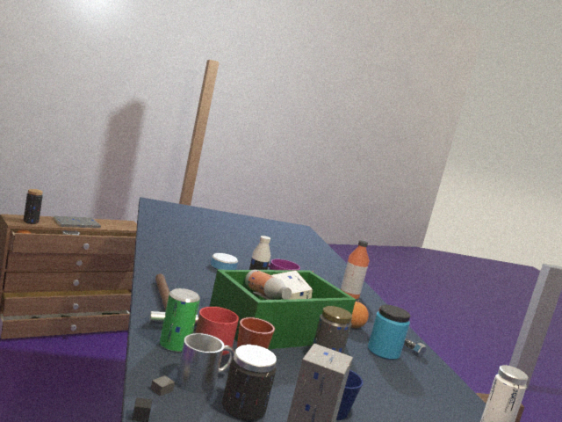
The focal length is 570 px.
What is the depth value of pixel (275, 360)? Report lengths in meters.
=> 1.03 meters.
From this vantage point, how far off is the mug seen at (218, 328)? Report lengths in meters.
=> 1.22 meters.
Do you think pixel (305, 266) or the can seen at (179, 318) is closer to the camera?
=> The can seen at (179, 318).
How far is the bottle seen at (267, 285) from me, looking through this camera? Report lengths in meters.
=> 1.37 meters.
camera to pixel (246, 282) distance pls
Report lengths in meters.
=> 1.45 meters.
